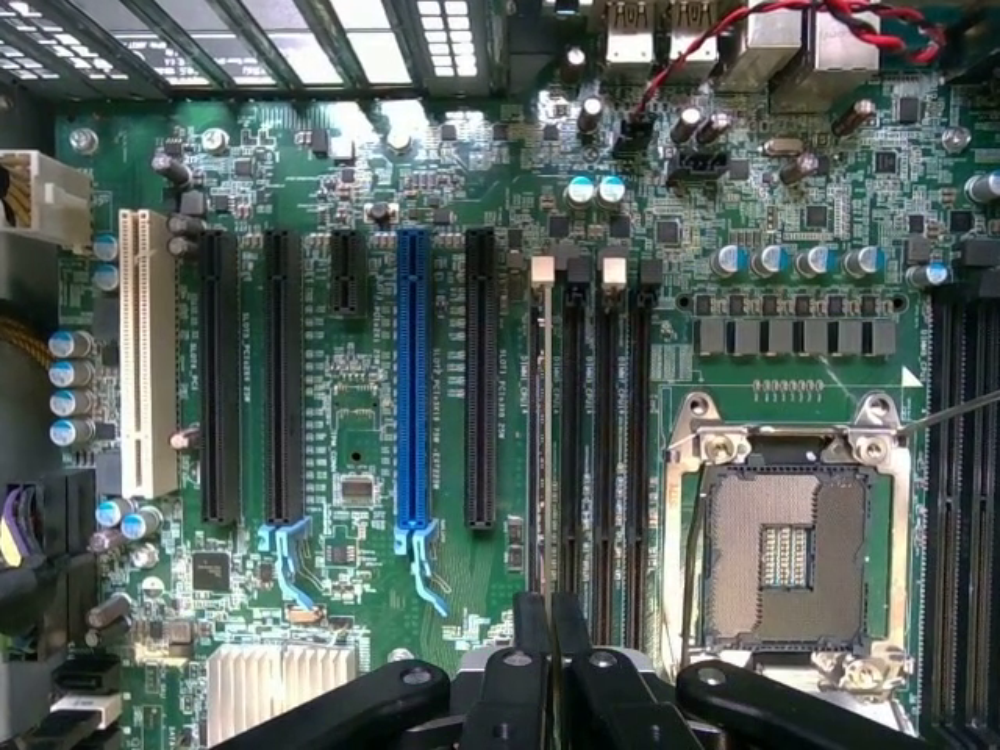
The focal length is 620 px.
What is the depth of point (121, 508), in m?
0.191
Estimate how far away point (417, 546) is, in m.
0.182
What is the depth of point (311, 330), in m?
0.195
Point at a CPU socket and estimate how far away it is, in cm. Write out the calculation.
Location: (780, 547)
Edges: (782, 648), (786, 465)
Size in pixels = √((786 − 782)² + (648 − 465)²) = 183 px
Real size ≈ 5.8 cm
Distance from the camera = focal length × real size ÷ size in pixels = 620 × 5.8 ÷ 183 = 19.7 cm
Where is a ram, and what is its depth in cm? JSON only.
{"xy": [539, 436], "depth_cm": 19.3}
